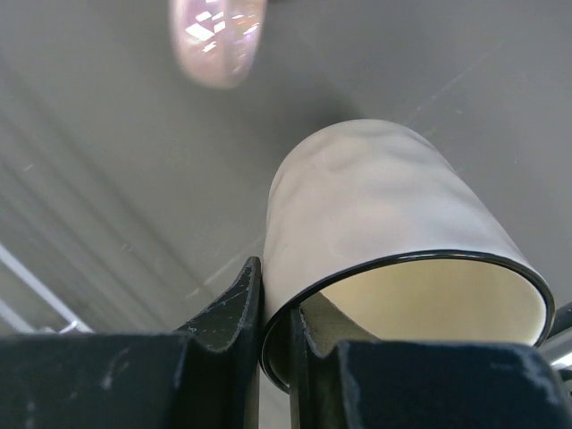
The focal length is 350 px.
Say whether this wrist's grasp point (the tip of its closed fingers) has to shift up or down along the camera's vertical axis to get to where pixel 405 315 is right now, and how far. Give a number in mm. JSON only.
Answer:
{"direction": "down", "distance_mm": 20}

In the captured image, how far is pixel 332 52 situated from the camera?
19.7 centimetres

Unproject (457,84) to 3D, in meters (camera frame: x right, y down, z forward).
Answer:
(0.098, -0.076, 0.199)

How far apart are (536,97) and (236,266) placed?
214 mm

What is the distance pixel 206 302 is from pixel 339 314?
0.637ft

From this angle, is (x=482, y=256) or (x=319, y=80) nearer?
(x=482, y=256)

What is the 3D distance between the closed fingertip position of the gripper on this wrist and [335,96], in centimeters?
11.2

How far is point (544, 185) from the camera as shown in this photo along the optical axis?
216 millimetres

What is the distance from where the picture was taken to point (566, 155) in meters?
0.209

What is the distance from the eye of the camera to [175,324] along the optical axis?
0.273m

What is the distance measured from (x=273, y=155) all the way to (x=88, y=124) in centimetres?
12.0

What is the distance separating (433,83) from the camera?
199 millimetres

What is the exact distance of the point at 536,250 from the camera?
0.232 meters

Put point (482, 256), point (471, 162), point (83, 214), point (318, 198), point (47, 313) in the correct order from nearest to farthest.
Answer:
1. point (482, 256)
2. point (318, 198)
3. point (471, 162)
4. point (83, 214)
5. point (47, 313)

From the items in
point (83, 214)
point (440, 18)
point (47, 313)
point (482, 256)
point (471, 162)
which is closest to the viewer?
point (482, 256)

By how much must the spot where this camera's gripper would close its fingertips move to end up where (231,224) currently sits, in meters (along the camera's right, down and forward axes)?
(-0.033, -0.015, 0.091)

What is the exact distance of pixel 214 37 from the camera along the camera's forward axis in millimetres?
198

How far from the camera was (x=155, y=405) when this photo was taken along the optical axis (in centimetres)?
3.0

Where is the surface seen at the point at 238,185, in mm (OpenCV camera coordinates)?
(-31, -21, 229)

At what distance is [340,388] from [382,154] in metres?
0.100

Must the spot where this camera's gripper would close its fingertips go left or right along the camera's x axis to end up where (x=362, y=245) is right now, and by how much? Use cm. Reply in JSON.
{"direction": "right", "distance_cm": 2.4}

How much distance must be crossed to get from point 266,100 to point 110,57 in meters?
0.096

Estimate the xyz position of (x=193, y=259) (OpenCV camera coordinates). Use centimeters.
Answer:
(-6.6, 3.0, 25.1)

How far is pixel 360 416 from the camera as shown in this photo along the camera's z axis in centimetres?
3.0

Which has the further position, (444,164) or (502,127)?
(502,127)

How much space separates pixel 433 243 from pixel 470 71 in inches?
6.14
